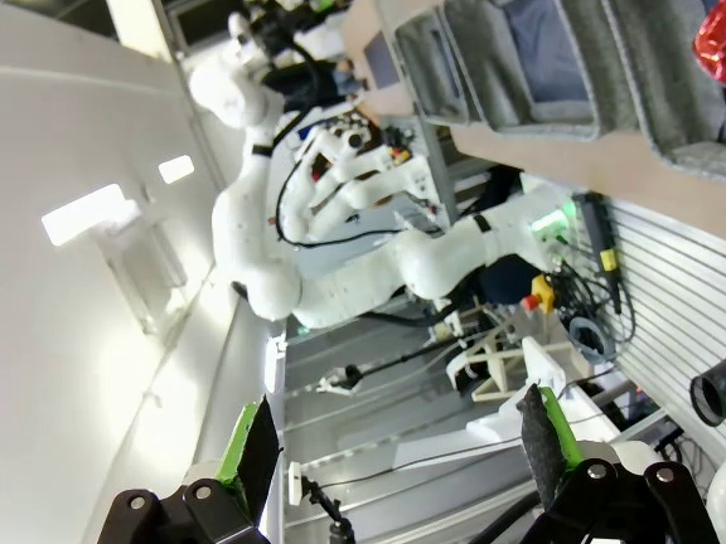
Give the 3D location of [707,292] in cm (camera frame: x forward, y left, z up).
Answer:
(56.7, -52.9, -2.8)

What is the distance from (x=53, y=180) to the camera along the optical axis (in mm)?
2172

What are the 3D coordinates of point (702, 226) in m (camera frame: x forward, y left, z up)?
(0.378, -0.345, 0.050)

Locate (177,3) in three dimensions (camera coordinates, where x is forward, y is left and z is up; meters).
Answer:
(4.716, 2.312, 3.353)

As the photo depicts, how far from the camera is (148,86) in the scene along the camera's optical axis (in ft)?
13.242

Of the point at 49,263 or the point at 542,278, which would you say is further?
the point at 49,263

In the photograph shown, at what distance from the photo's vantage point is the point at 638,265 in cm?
74.7

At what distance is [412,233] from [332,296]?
0.236m

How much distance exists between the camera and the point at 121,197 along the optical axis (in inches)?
113.95

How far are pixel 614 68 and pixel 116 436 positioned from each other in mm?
2417

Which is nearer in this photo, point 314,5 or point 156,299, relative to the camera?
point 314,5

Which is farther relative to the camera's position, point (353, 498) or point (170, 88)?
point (170, 88)

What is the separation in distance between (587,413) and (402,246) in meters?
0.606

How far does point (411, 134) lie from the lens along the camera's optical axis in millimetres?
2115

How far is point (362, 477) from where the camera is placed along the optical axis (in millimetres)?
3548

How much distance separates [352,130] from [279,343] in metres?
3.550

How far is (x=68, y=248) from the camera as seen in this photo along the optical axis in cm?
215.6

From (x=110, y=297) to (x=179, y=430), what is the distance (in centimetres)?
90.5

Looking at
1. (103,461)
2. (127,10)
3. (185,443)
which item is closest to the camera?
(103,461)

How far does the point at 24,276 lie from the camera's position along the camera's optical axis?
1730mm

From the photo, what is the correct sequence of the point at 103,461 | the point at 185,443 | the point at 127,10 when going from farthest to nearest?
the point at 127,10 > the point at 185,443 > the point at 103,461

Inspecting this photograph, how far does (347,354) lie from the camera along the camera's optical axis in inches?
201.20

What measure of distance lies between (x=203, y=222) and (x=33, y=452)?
10.738 ft
